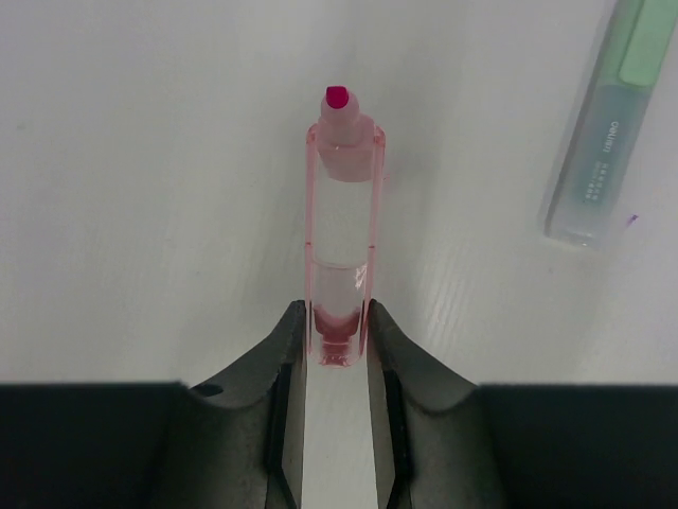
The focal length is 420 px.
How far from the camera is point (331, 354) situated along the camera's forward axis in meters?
0.150

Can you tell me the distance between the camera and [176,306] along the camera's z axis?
22.0cm

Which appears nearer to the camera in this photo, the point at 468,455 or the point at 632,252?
the point at 468,455

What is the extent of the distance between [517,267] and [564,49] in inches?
4.20

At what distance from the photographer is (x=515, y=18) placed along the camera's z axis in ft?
0.651

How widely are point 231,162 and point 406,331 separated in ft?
0.407

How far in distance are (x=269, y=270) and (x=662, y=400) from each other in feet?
0.628

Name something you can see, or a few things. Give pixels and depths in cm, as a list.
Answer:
- pink translucent tube [341,212]: 13.7 cm
- green tube [599,138]: 19.3 cm

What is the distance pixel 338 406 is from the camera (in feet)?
0.692

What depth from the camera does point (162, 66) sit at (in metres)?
0.218

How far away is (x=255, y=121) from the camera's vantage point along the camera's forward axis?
0.700 feet

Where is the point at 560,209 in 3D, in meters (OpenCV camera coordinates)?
(0.104, -0.024, 0.197)

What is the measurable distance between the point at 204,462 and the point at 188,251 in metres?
0.190

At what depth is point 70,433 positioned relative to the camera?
0.032 metres

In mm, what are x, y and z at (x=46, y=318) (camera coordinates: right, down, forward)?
(-165, 33, 228)

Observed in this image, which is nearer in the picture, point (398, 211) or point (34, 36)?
point (398, 211)

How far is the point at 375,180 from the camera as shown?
0.141 meters

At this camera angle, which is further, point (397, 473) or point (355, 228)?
point (355, 228)
